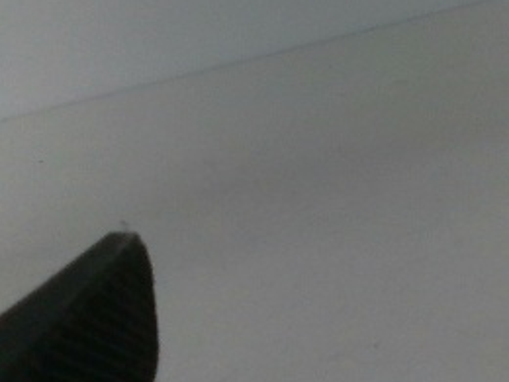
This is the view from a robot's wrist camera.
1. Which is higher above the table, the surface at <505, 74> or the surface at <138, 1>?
The surface at <138, 1>
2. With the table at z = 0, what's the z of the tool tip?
7.2 in
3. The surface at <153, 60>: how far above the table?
0.8 in
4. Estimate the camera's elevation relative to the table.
10.3 in
